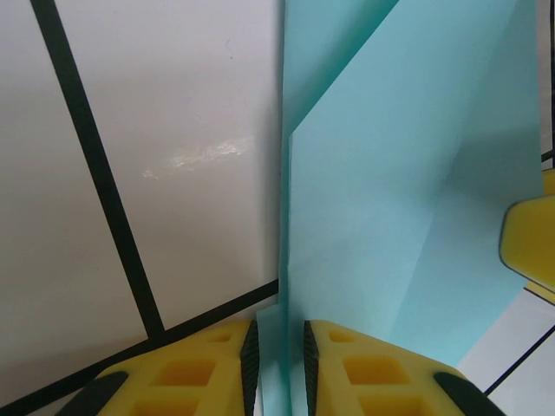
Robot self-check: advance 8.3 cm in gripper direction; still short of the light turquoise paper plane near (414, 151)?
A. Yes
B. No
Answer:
B. No
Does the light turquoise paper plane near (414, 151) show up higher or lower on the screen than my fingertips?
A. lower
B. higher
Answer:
B. higher
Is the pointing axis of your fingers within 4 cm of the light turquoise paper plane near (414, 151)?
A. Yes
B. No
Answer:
B. No
